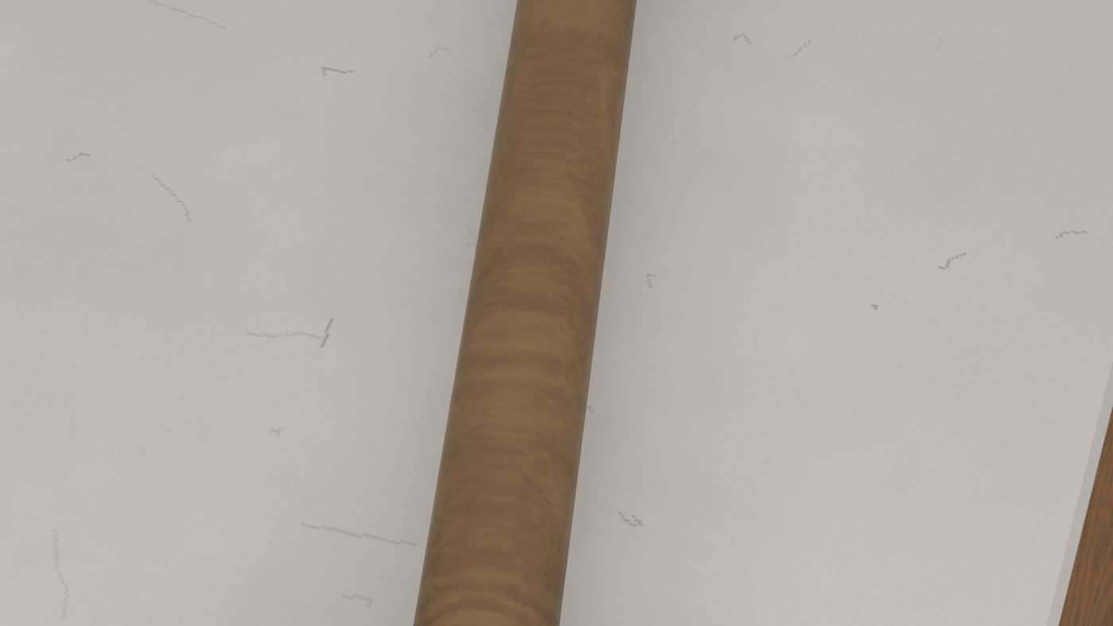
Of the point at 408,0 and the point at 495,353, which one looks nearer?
the point at 495,353

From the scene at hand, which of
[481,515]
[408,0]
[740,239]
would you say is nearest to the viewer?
[481,515]

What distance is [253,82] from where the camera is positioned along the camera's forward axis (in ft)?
1.941

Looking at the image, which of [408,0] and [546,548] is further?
[408,0]

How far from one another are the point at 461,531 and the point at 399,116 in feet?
0.430

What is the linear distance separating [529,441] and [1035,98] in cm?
15.8

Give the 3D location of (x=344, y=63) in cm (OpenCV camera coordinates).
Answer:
(-4.5, -5.3, 59.6)

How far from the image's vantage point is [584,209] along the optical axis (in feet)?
1.758

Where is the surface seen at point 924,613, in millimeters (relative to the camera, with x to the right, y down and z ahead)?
(66, 54, 500)

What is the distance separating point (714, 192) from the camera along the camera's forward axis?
0.571m

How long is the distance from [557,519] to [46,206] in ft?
0.464

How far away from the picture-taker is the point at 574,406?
0.507 m

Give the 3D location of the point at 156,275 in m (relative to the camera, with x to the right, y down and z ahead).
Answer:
(-0.079, -0.007, 0.554)

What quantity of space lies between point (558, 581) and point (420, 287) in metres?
0.090

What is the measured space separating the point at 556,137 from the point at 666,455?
0.067m

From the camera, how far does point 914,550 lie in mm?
510

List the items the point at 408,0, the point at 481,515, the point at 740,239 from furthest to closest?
the point at 408,0, the point at 740,239, the point at 481,515

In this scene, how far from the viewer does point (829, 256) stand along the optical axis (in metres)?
0.559

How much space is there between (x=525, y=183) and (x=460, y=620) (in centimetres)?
10.3

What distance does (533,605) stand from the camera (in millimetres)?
473

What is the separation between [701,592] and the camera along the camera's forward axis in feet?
1.651

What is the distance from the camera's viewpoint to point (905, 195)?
571 millimetres
